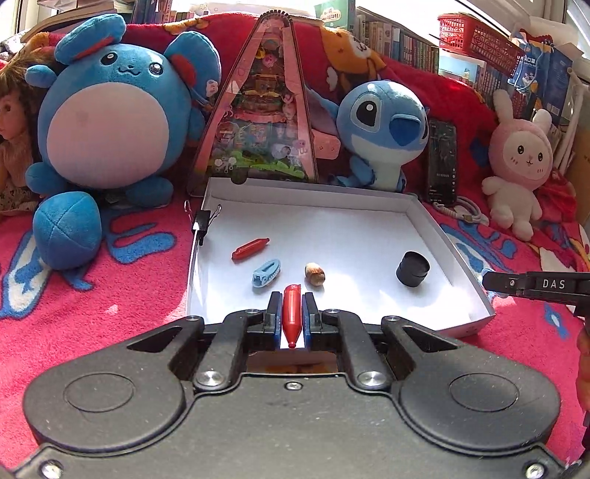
(1) Do you see a white shallow box anywhere? Answer yes or no.
Solution: yes
(2) What distance is the black round container from the camera at?
Solution: 280 millimetres
(3) Distance of the brown nut at (314,273) relative to point (86,98)?
Solution: 294 millimetres
(4) Depth to the black binder clip, please.
Solution: 252 millimetres
